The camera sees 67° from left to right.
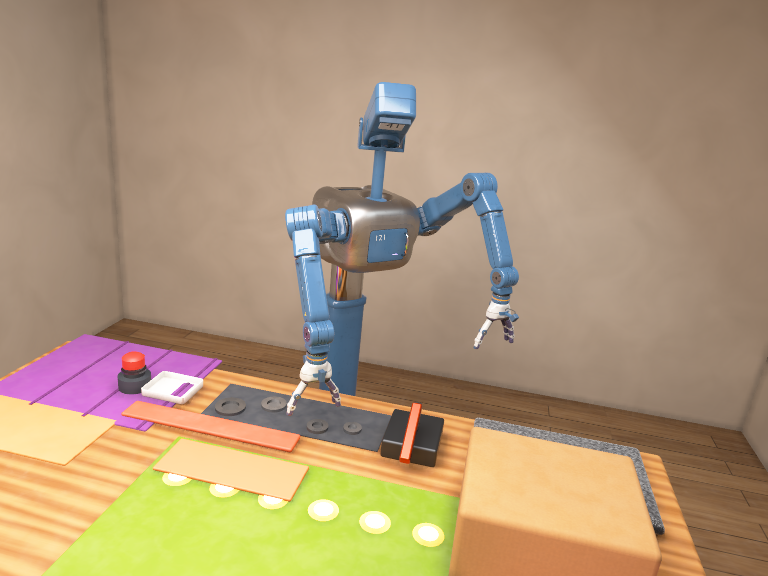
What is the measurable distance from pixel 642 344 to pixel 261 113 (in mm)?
2572

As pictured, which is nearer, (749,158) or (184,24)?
(749,158)

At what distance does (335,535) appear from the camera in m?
1.34

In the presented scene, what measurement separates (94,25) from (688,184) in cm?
341.2

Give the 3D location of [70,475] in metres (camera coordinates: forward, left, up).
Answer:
(1.475, 0.798, -0.477)

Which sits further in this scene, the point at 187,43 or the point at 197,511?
the point at 187,43

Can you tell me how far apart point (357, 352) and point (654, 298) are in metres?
1.80

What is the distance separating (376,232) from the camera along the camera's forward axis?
6.613 ft

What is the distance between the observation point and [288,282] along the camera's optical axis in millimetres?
3686

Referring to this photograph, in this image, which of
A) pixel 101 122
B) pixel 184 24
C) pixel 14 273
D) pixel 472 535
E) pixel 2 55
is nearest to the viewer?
pixel 472 535

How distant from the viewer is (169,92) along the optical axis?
3.46 meters

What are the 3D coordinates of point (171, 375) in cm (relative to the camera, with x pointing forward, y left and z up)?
(194.2, 71.2, -29.3)

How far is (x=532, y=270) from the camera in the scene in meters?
3.32

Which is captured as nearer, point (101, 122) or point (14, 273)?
point (14, 273)

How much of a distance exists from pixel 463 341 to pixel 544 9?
1868 millimetres

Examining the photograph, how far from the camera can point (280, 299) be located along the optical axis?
373.8 centimetres

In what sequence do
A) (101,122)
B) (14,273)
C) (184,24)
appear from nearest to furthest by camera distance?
(14,273) → (184,24) → (101,122)

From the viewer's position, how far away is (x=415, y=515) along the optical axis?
142.9 centimetres

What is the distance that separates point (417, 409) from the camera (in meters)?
1.65

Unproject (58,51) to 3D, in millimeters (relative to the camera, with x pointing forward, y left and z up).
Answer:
(3119, 1752, 1273)

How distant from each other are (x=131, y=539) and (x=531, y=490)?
0.89 m

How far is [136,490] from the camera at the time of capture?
142.5cm

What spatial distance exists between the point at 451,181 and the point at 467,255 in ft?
1.44
